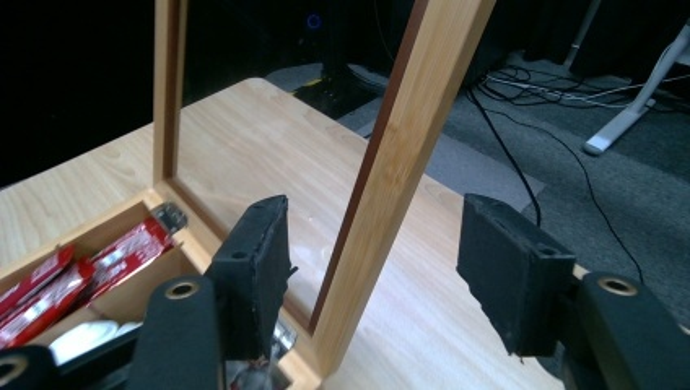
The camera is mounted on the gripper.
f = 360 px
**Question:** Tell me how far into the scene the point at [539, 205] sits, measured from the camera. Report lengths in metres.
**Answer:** 1.22

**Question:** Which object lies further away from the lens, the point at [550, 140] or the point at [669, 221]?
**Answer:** point at [550, 140]

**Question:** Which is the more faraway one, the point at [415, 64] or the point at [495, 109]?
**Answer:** point at [495, 109]

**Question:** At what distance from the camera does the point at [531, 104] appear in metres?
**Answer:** 1.62

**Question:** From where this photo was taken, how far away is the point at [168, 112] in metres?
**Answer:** 0.27

